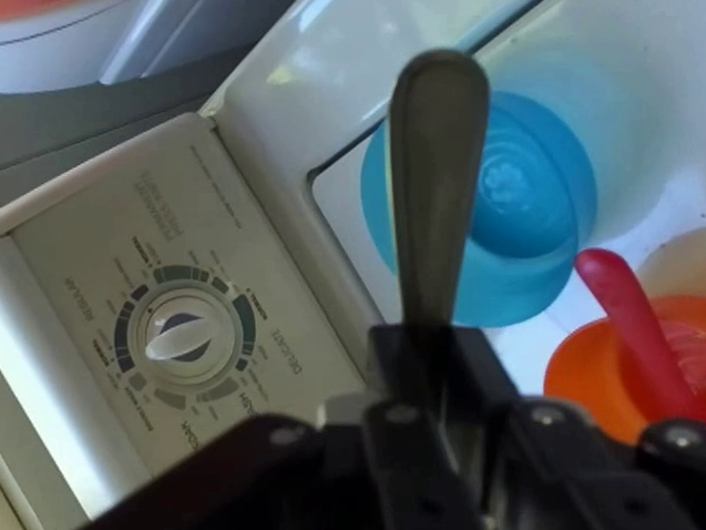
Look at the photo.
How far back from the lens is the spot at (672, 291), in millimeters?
389 mm.
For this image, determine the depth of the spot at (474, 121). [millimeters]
162 mm.
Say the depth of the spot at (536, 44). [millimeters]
383 mm.
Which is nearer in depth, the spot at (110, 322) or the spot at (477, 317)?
The spot at (477, 317).
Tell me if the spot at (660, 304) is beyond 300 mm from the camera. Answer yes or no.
Yes.
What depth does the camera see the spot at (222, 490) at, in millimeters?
104 mm.
